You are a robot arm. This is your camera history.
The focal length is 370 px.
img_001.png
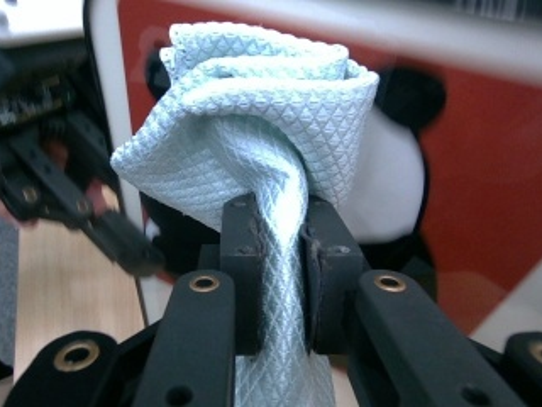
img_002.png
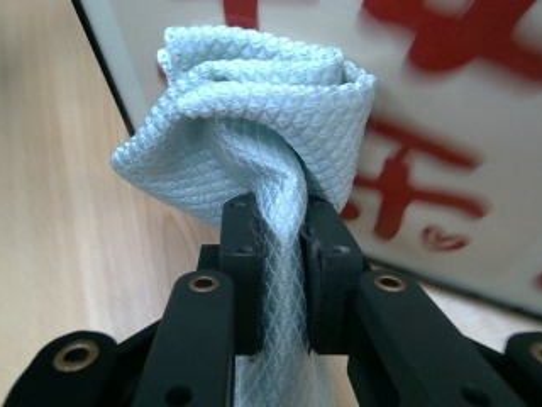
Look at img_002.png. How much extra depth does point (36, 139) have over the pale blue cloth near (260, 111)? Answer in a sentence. Depth-wise, point (36, 139) exceeds the pale blue cloth near (260, 111) by 5.0 inches.
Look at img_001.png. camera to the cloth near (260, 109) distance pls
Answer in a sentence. Judging by eye, the cloth near (260, 109) is 3.1 inches from the camera.
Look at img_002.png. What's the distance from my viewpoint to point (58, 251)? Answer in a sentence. The distance from the camera to point (58, 251) is 6.7 inches.
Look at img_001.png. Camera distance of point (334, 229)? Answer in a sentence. The camera is separated from point (334, 229) by 3.3 inches.
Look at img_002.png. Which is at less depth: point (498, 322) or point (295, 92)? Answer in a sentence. Of point (295, 92) and point (498, 322), the one nearer the lens is point (295, 92).
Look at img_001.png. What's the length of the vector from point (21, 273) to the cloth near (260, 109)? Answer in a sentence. Between point (21, 273) and the cloth near (260, 109), the distance is 15.4 inches.
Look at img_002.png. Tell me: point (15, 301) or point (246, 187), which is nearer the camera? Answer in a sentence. In the depth comparison of point (15, 301) and point (246, 187), the closer one is point (246, 187).
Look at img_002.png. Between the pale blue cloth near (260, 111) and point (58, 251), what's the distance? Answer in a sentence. The actual distance between the pale blue cloth near (260, 111) and point (58, 251) is close to 5.6 inches.
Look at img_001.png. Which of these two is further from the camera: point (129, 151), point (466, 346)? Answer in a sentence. As for point (129, 151) and point (466, 346), the farther away is point (129, 151).
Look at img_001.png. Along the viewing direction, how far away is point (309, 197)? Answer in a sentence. The z-distance from the camera to point (309, 197) is 3.8 inches.
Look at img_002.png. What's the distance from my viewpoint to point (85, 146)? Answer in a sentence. In camera coordinates, point (85, 146) has a depth of 7.6 inches.
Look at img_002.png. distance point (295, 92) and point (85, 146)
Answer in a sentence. The vector from point (295, 92) to point (85, 146) has a length of 6.2 inches.
